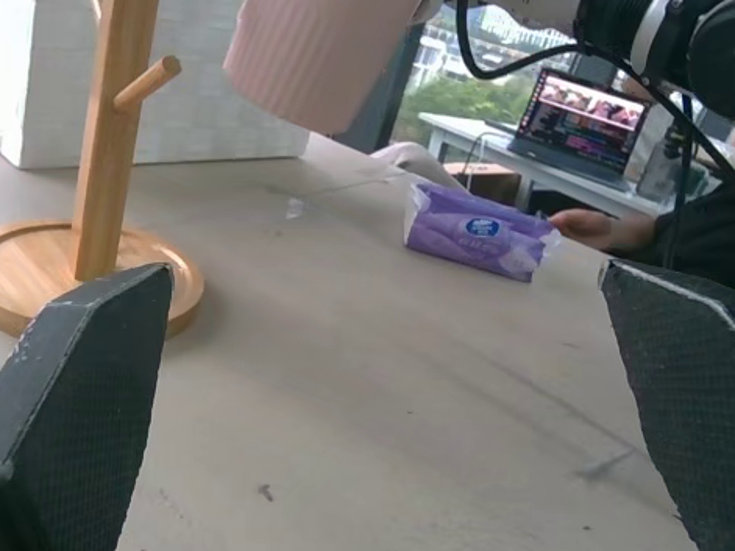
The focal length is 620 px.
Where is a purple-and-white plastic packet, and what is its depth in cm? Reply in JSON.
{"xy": [451, 223], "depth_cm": 54.7}
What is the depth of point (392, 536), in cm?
24.2
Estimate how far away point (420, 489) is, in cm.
27.1
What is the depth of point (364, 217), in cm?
61.2
